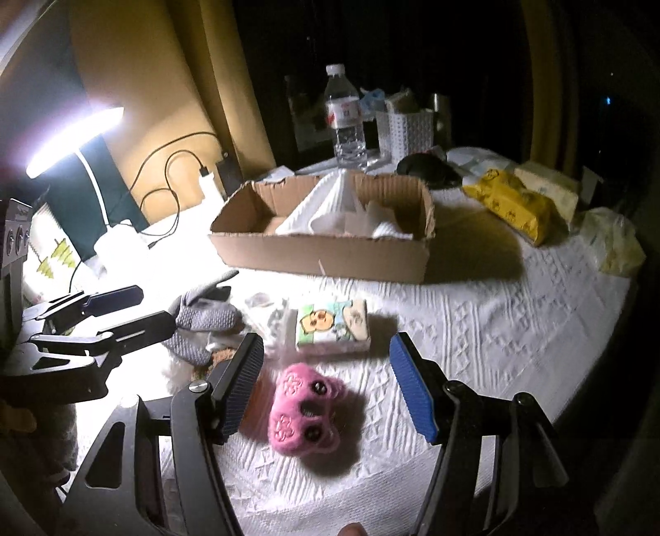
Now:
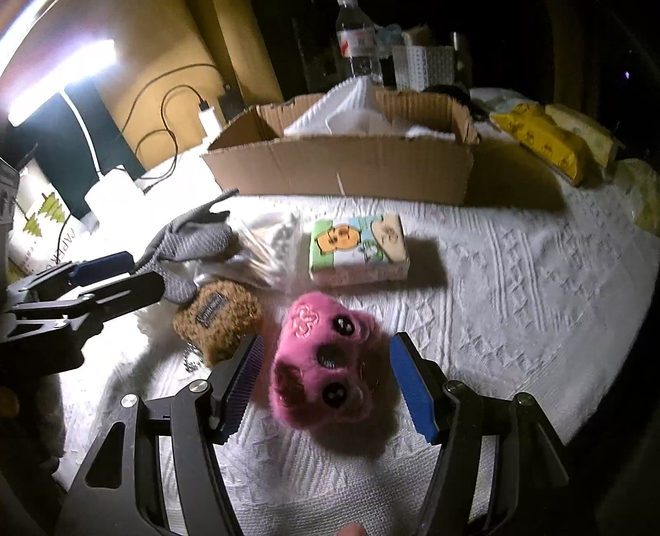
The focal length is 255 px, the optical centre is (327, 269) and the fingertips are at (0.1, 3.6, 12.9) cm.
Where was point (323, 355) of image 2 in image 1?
[305, 408]
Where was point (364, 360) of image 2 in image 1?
[334, 410]
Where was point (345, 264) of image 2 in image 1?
[322, 341]
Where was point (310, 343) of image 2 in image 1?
[296, 400]
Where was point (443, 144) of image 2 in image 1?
[403, 242]
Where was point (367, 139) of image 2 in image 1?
[341, 239]
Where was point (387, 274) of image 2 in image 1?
[354, 348]
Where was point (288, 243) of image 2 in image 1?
[279, 323]
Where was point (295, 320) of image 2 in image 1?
[286, 383]
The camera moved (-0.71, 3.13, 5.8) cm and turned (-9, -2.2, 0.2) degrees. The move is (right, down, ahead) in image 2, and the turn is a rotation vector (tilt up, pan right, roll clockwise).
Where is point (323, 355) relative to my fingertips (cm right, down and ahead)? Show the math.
Same point in image 1: (305, 408)
Lens distortion: too large to triangulate
Depth by eye ≈ 11.8 cm
Right of the camera ≈ -0.2 cm
Down from the camera ≈ 4.2 cm
From the fingertips = (right, down, depth) - fingertips = (-0.2, 4.2, 11.8) - (0.1, 3.6, 12.9) = (-0.3, 0.6, -1.1) cm
Between the fingers? yes
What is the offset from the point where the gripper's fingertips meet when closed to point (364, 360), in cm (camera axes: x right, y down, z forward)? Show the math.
Same point in image 1: (334, 410)
Lens distortion: large, but it has little effect on this depth
Corrected for the turn = (334, 410) rotated by (9, 2.2, -0.2) degrees = (343, 362)
Disparity in x = 343 - 364 = -21 px
Pixels from centre = 343 - 327 = 16 px
Depth = (focal length · move right - pixels from centre · move ahead) / disparity = (255 · (-0.71) - 16 · 5.8) / (-21) = (-181.05 - 92.8) / (-21) = -273.85 / (-21) = 13.0 cm
Right of the camera ≈ 2.0 cm
Down from the camera ≈ 4.9 cm
From the fingertips = (right, down, depth) - fingertips = (2.0, 4.9, 13.0) - (0.1, 3.6, 12.9) = (1.9, 1.3, 0.1) cm
Between the fingers? maybe
